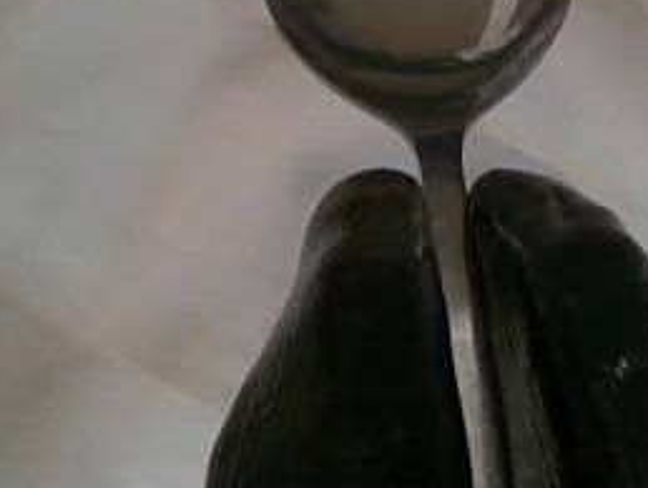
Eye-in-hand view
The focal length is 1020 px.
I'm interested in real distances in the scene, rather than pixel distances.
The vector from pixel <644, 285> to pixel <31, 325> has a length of 0.638 meters.
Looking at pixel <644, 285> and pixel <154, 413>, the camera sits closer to pixel <644, 285>.
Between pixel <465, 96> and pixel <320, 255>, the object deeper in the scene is pixel <465, 96>.
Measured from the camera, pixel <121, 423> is 0.659 meters away.
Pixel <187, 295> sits 0.671 meters from the camera.
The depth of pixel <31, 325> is 0.673 meters.
